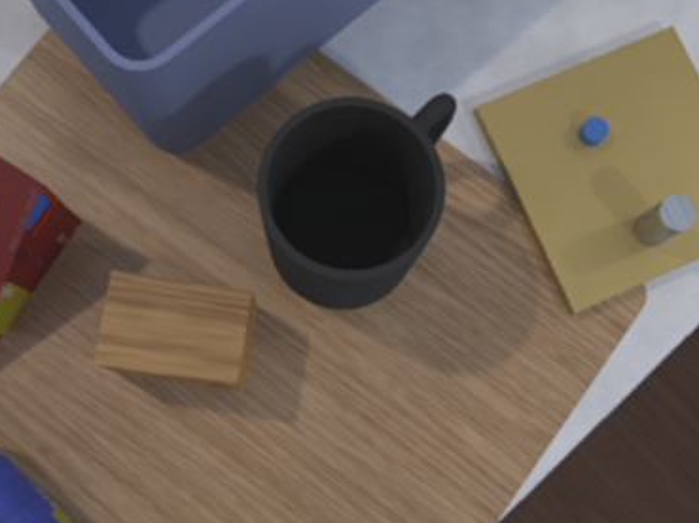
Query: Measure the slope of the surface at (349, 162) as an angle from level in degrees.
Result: 89
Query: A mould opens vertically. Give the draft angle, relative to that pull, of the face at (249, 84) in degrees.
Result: 0
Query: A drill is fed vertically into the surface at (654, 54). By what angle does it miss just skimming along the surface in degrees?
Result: 90
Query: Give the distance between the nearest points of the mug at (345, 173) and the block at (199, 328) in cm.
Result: 1.8
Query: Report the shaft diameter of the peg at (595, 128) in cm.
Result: 1.3
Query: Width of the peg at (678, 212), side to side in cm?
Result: 1.8
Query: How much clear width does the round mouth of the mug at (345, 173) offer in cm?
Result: 7.1
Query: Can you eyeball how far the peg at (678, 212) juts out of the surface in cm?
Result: 3.6
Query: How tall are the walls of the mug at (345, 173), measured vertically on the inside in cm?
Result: 9.3
